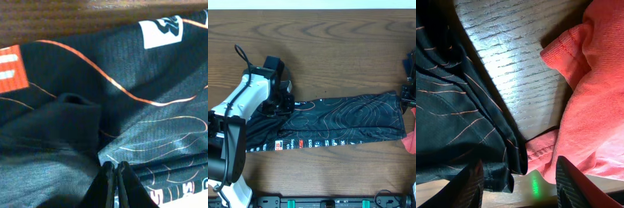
Q1. Does the extended centerline of the gripper come within 5 cm of the white logo near x=161, y=33?
A1. Nope

Q2. What distance along the pointing axis separates the jaws from the white logo near x=161, y=33? I need it in centimetres.
A2. 1.7

